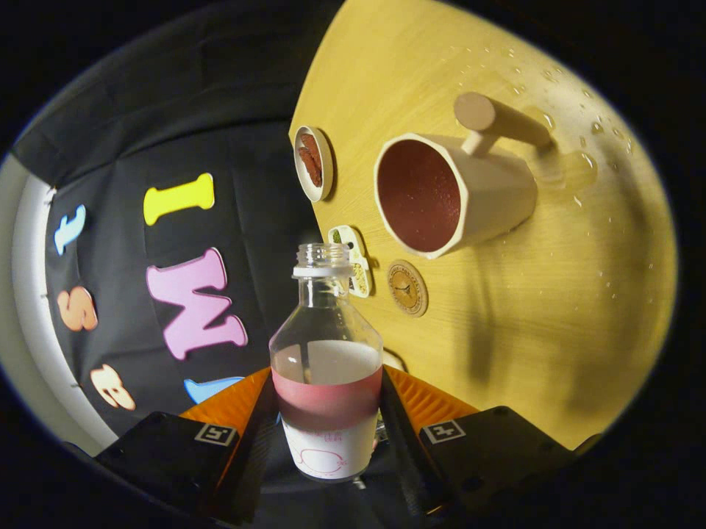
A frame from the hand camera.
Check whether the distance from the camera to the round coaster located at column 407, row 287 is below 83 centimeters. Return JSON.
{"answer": true}
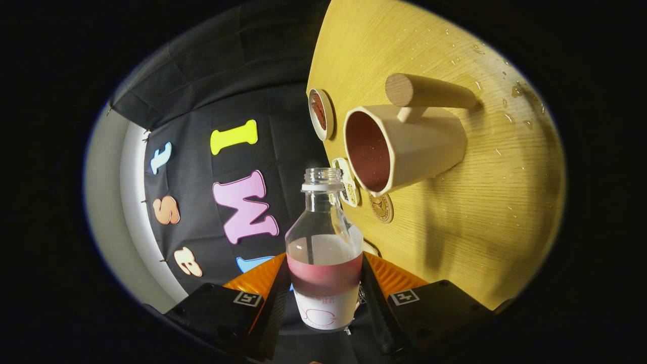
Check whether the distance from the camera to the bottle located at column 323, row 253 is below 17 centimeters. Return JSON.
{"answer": true}
